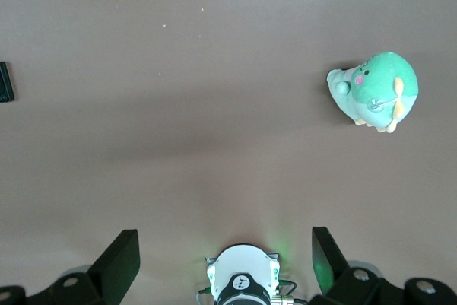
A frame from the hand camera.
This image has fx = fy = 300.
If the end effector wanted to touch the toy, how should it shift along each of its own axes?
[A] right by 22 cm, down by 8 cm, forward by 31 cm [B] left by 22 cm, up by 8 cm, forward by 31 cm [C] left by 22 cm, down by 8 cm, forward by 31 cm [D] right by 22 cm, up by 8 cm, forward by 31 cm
D

